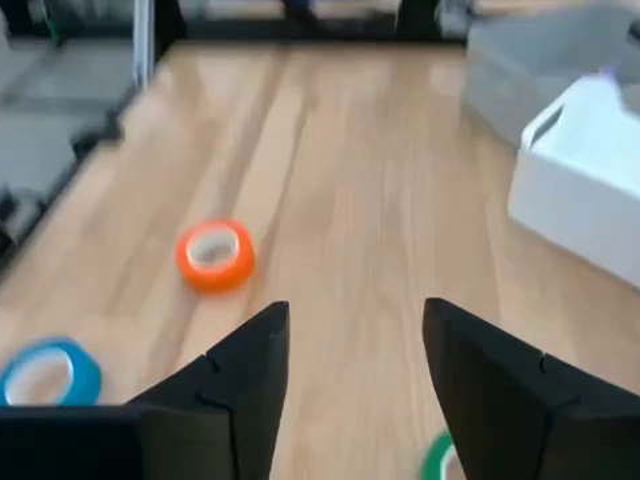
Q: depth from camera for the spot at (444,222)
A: 390 millimetres or so.
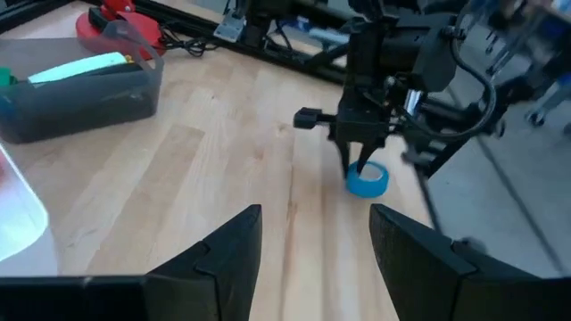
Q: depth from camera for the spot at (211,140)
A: 427 millimetres or so.
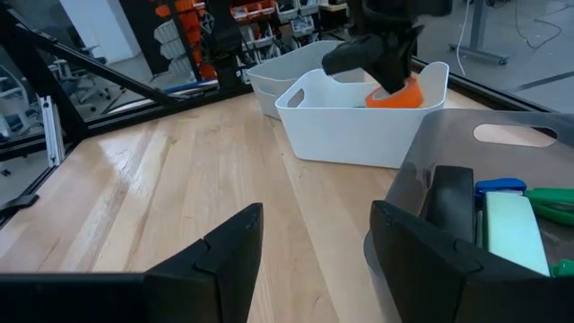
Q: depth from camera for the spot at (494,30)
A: 3210 millimetres or so.
